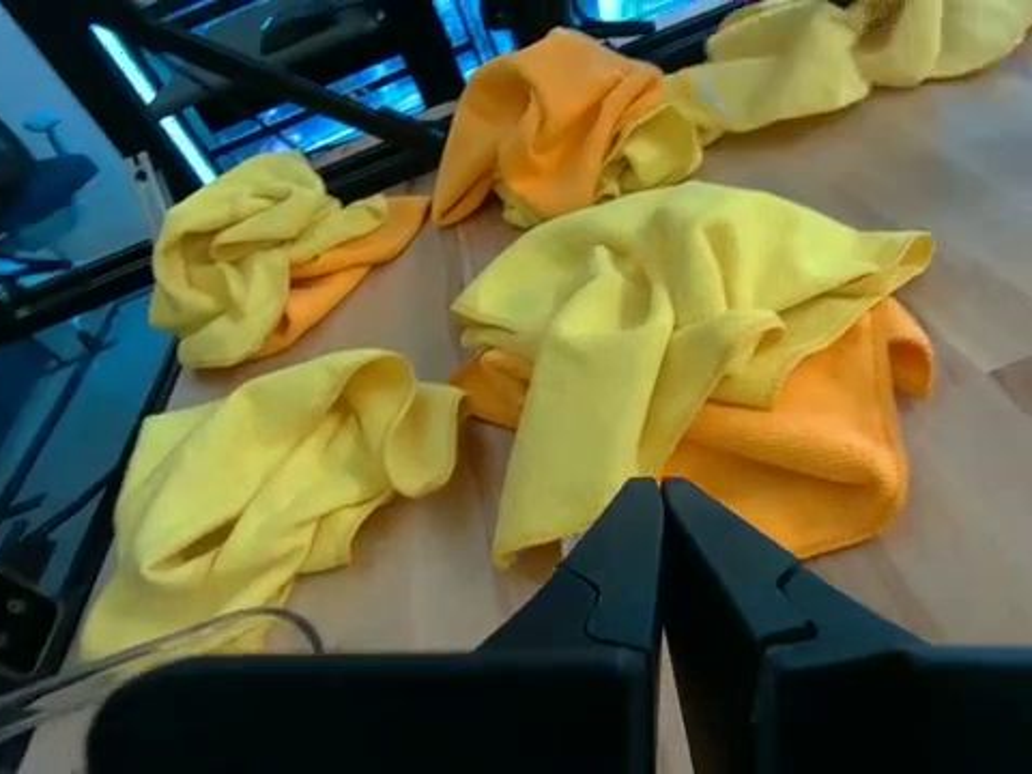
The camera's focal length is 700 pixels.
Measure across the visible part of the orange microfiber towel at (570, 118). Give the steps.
Actual span ≈ 17.5 cm
Edge pixels: (444, 157), (662, 91)
Span in the image = √((662 − 444)² + (157 − 91)²) = 228 px
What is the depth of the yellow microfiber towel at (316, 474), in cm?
31.3
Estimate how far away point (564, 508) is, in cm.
28.0
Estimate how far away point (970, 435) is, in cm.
27.9
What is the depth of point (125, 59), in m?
0.561
